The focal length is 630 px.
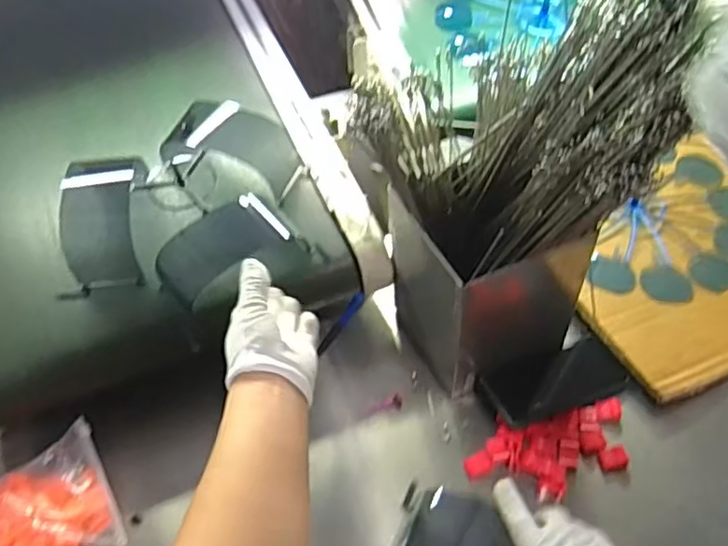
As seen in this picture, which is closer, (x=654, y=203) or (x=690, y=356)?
(x=690, y=356)

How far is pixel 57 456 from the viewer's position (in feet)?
2.15

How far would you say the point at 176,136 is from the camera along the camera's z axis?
77.0 centimetres

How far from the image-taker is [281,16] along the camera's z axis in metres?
2.36

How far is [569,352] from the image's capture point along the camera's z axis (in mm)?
726

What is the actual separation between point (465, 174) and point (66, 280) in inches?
17.47

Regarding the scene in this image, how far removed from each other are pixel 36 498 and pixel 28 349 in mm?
149

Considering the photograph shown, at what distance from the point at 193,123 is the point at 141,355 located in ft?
0.96

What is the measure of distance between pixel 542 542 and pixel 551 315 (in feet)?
0.98

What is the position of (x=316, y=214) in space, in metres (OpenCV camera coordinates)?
(-0.053, -0.065, 0.743)

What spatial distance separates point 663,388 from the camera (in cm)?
66.0

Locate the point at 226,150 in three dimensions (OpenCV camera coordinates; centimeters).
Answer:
(-16.2, -14.2, 77.4)

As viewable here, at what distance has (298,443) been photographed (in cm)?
45.9

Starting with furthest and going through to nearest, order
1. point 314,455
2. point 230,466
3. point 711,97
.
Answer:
1. point 314,455
2. point 230,466
3. point 711,97

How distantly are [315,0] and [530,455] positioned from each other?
1.22m

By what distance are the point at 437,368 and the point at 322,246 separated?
0.622 feet

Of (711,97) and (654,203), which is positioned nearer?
(711,97)

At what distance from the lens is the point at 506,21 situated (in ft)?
3.24

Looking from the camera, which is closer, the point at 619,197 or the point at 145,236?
the point at 619,197

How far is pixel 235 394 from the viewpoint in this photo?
19.16 inches

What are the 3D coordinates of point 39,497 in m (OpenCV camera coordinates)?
(-0.319, 0.225, 0.624)

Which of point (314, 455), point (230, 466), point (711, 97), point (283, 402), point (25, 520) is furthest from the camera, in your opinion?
point (314, 455)

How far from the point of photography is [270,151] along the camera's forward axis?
2.572ft
